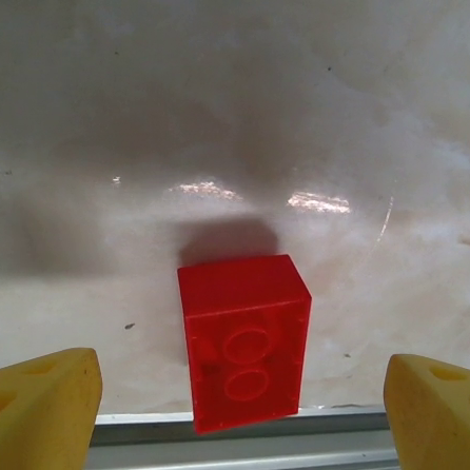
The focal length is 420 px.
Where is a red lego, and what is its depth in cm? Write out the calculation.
Location: (241, 338)
Endpoints: (186, 350), (306, 336)
Size in pixels = √((306 - 186)² + (350 - 336)²) = 121 px
Actual size ≈ 3.2 cm
Distance from the camera = focal length × actual size / size in pixels = 420 × 3.2 / 121 = 11.1 cm
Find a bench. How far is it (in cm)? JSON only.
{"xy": [227, 121], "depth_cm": 9.9}
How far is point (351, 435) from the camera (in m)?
0.19
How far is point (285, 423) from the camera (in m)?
0.18
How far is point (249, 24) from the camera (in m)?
0.09
